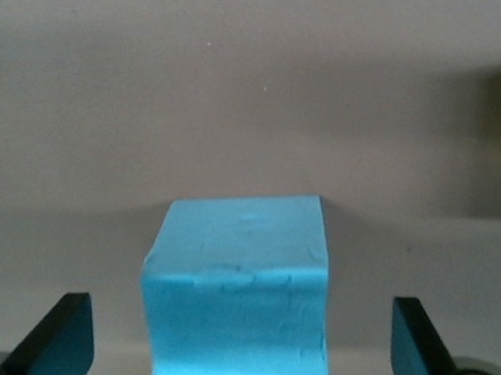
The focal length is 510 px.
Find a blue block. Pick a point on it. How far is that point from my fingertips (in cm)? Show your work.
Where the fingertips would meet: at (246, 308), depth ≈ 16.4 cm
Blue block: at (233, 272), depth ≈ 16.6 cm
Forward = object depth - fingertip depth = 16.6 - 16.4 = 0.2 cm
Right of the fingertips ≈ -0.4 cm
Down from the fingertips ≈ -1.1 cm
Distance = √(forward² + right² + down²) = √(0.2² + (-0.4)² + (-1.1)²) = 1.2 cm
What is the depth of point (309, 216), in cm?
20.2
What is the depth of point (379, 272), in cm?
22.8
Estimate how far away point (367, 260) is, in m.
0.23
